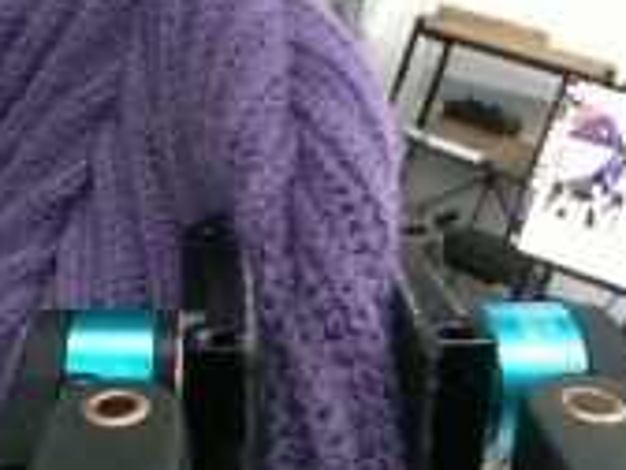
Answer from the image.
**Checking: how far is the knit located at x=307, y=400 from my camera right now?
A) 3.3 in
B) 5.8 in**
A

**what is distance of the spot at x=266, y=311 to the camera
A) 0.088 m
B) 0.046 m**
A

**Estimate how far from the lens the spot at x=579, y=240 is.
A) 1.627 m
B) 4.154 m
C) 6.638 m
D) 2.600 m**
A

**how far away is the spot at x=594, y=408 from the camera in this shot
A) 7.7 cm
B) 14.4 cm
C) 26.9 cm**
A

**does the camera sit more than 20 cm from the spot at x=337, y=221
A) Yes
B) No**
B

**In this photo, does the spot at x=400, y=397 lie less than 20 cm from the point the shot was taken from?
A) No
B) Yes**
B

